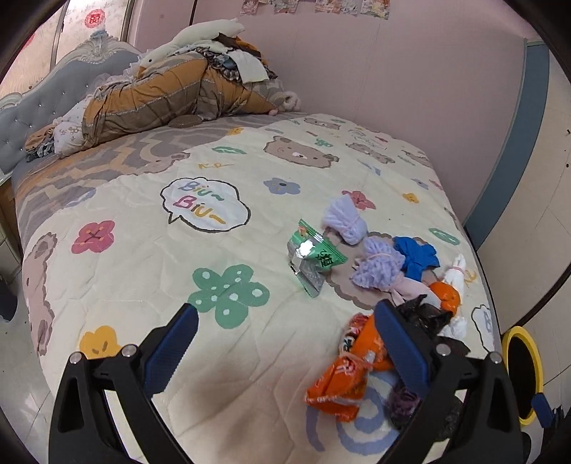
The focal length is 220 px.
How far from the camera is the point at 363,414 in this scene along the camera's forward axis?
14.7cm

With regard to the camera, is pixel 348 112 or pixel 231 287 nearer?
pixel 231 287

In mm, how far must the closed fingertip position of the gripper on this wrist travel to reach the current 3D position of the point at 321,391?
90

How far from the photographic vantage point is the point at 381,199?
1.654ft

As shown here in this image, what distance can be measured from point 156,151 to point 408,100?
1602 millimetres

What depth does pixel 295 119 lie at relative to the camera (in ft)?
3.676

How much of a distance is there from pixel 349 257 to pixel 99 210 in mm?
434

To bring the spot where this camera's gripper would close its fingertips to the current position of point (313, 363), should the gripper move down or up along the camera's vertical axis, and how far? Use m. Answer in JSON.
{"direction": "down", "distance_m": 0.083}

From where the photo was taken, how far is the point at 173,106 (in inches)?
31.00

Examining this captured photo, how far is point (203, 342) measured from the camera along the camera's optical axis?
0.187 meters

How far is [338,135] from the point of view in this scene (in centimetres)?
97.4

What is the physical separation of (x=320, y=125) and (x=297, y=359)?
1.222 meters

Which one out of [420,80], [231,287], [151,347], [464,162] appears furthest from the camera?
[464,162]

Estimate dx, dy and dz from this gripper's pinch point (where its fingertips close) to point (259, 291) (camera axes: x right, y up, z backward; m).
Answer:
(-0.030, -0.022, -0.118)

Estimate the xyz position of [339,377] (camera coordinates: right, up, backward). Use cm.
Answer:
(4.3, -10.8, -14.9)

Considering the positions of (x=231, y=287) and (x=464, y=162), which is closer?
(x=231, y=287)

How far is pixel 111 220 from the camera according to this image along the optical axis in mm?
267

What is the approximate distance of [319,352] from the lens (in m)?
0.200

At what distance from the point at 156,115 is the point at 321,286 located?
1030 mm

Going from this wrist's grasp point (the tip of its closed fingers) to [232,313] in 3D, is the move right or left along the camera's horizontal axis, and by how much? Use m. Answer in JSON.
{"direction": "left", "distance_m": 0.056}

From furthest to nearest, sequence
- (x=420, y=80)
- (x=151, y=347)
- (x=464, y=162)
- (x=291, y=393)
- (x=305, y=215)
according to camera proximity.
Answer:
(x=464, y=162) > (x=420, y=80) > (x=305, y=215) > (x=291, y=393) > (x=151, y=347)

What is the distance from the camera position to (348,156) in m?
0.689

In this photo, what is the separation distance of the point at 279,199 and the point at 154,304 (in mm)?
287

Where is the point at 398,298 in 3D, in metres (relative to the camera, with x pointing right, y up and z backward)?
(0.158, -0.079, -0.273)

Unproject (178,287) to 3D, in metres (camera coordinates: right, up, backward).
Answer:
(-0.122, -0.052, -0.226)

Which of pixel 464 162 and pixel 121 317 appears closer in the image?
pixel 121 317

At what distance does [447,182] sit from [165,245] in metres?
1.890
